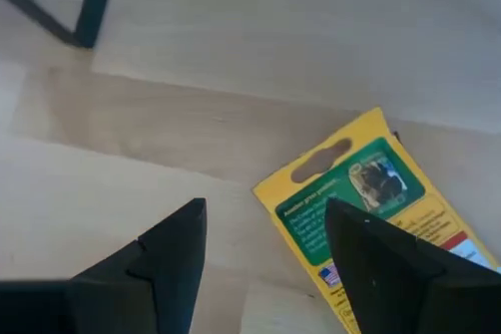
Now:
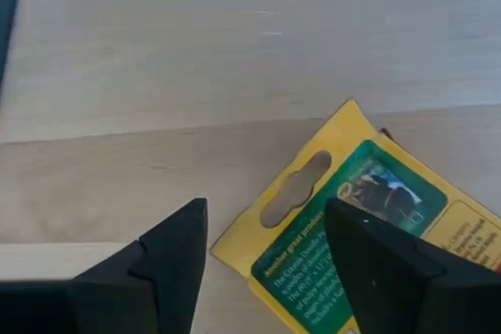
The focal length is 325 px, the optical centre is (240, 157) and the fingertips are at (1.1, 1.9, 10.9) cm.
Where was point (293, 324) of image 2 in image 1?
[296, 249]
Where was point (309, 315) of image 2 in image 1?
[309, 246]
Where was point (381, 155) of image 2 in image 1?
[389, 150]
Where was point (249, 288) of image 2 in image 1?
[271, 220]
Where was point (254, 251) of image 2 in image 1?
[281, 196]
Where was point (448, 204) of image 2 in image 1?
[424, 195]
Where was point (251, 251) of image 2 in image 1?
[279, 196]
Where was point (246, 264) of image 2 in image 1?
[273, 204]
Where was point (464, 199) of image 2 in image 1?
[436, 194]
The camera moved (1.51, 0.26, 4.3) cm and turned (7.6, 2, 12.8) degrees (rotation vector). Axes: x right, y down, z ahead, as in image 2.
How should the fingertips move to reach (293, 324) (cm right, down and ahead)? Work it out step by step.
Same point in image 1: (296, 249)
Lens distortion: small
With the camera's turn undone = (296, 249) rotated by (-7.6, -2, -12.8) degrees = (311, 282)
Parallax in y = 282 − 324 = -42 px
Pixels from centre = 282 − 157 = 125 px
Depth = (focal length × move down − pixels from centre × move ahead) ÷ parallax = (325 × 0.26 − 125 × 4.3) ÷ (-42) = (84.5 − 537.5) ÷ (-42) = -453 ÷ (-42) = 10.8 cm
Right of the camera = (x − centre x) × depth ÷ focal length = (293 − 240) × 10.8 ÷ 325 = 1.8 cm
Down from the camera = (y − centre y) × depth ÷ focal length = (324 − 157) × 10.8 ÷ 325 = 5.5 cm
From the fingertips = (right, down, depth) − fingertips = (1.8, 5.5, 10.8) − (1.1, 1.9, 10.9) = (0.7, 3.6, -0.1) cm
Would closing now pinch that exact spot? no
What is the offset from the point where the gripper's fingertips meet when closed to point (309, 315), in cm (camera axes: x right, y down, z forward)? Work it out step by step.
Same point in image 1: (309, 246)
Lens distortion: small
With the camera's turn undone = (309, 246) rotated by (-7.6, -2, -12.8) degrees = (323, 276)
Parallax in y = 276 − 315 = -39 px
Pixels from centre = 276 − 157 = 119 px
Depth = (focal length × move down − pixels from centre × move ahead) ÷ parallax = (325 × 0.26 − 119 × 4.3) ÷ (-39) = (84.5 − 511.7) ÷ (-39) = -427.2 ÷ (-39) = 11.0 cm
Right of the camera = (x − centre x) × depth ÷ focal length = (309 − 240) × 11.0 ÷ 325 = 2.3 cm
Down from the camera = (y − centre y) × depth ÷ focal length = (315 − 157) × 11.0 ÷ 325 = 5.3 cm
From the fingertips = (right, down, depth) − fingertips = (2.3, 5.3, 11.0) − (1.1, 1.9, 10.9) = (1.2, 3.4, 0.1) cm
Would closing now pinch that exact spot? no
